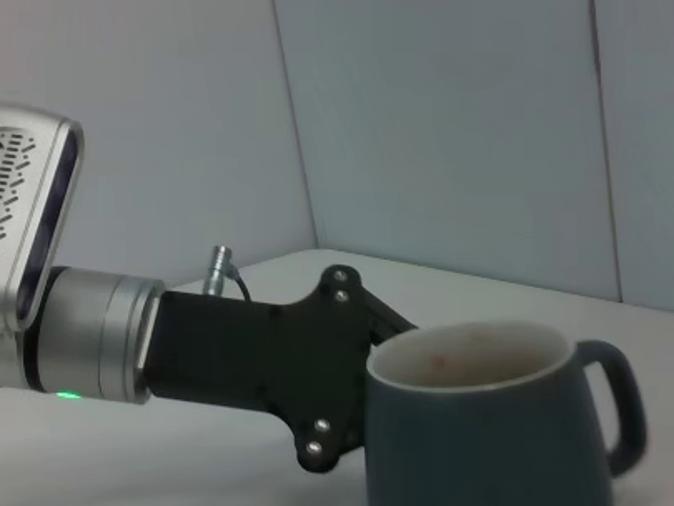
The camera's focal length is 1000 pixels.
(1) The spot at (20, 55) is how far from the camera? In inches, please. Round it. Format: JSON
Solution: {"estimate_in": 35}
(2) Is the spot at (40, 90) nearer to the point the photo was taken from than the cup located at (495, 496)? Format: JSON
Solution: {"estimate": false}
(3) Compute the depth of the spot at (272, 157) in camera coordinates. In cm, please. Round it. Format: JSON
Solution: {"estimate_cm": 101}
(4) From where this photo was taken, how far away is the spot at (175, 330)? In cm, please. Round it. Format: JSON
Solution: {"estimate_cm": 44}
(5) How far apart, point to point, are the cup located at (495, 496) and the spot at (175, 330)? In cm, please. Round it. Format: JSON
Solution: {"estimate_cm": 16}
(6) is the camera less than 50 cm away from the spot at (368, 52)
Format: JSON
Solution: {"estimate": false}
